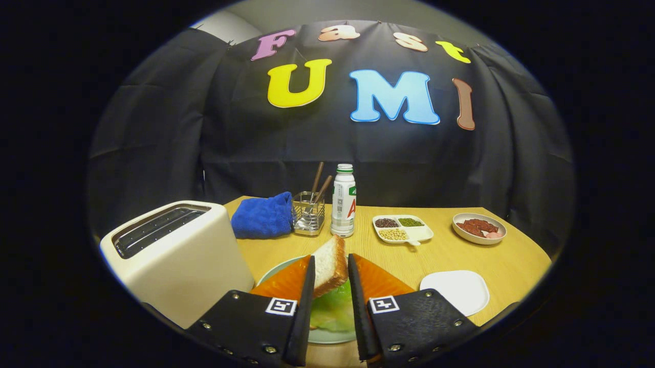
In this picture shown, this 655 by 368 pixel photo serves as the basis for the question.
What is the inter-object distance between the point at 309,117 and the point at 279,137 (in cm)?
15.9

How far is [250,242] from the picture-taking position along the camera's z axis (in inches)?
14.61

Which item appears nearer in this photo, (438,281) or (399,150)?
(438,281)

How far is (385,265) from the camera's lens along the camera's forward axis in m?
0.30

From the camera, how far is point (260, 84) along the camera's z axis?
0.60 m

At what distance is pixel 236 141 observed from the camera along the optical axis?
68.1 cm

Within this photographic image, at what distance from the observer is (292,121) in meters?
0.63

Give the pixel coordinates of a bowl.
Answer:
(480, 228)

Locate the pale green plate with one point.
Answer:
(328, 335)

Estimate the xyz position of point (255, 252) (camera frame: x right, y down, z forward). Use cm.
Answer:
(-17.8, 16.4, 33.4)

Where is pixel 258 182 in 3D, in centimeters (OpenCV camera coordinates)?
(-34.3, -4.2, 71.9)

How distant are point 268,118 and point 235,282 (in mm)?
710

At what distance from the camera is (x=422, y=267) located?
276 millimetres

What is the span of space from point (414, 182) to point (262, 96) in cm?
80.3

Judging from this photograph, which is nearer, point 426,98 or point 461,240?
point 461,240

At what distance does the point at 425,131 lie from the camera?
0.55 m

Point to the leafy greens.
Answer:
(335, 309)

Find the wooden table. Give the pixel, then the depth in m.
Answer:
(461, 255), 0.281 m

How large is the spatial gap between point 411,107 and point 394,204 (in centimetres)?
45.8

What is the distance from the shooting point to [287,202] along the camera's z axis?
0.50 m
